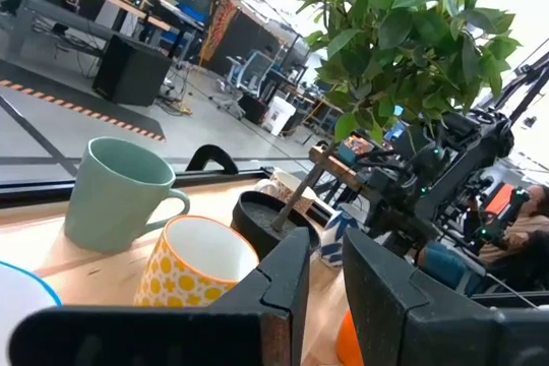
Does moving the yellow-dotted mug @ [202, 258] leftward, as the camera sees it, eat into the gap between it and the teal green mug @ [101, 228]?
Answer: Yes.
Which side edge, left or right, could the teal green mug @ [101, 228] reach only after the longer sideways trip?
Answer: Right.
